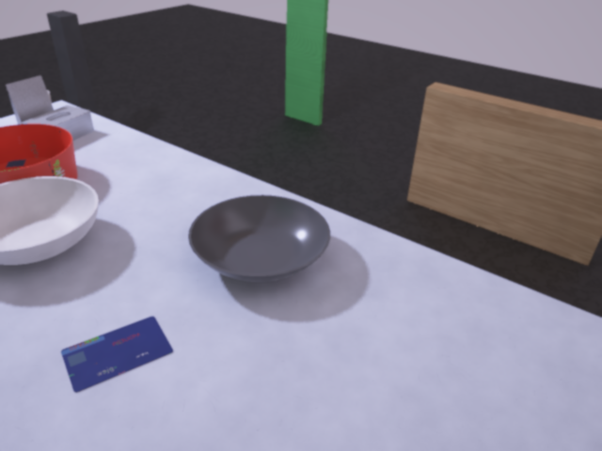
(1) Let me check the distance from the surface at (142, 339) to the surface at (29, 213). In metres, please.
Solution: 0.27 meters
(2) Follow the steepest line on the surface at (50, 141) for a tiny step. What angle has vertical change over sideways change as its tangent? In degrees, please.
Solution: 86°
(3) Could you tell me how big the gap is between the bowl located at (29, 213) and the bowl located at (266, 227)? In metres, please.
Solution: 0.11 meters
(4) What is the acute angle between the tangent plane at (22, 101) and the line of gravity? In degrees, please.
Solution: 13°
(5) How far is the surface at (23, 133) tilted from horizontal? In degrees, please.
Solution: 86°
